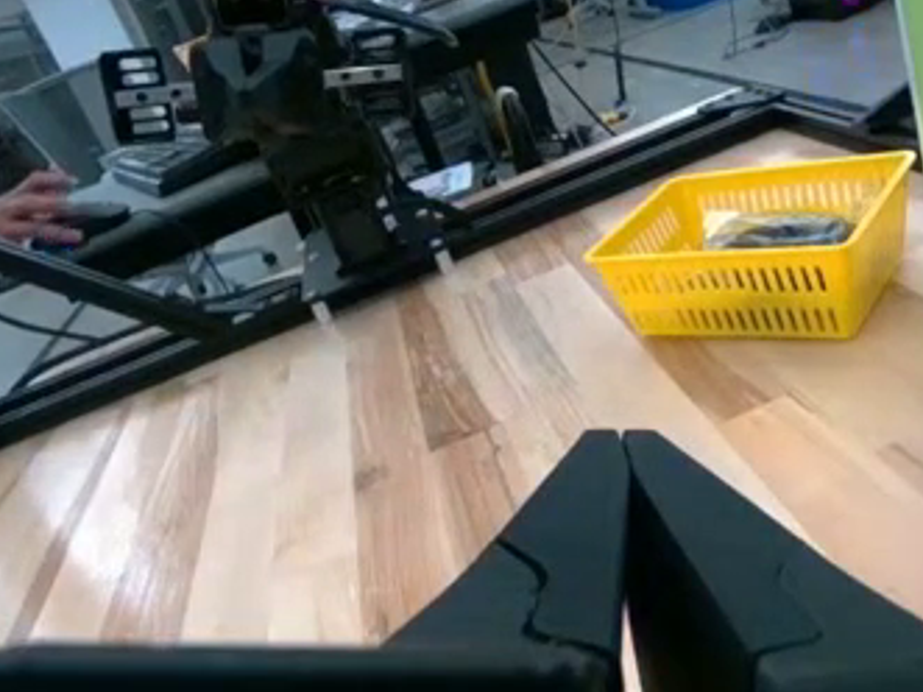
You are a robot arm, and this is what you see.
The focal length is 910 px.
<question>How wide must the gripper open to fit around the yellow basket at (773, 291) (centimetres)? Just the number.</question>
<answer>15.9</answer>
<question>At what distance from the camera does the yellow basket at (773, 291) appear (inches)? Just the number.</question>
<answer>17.7</answer>
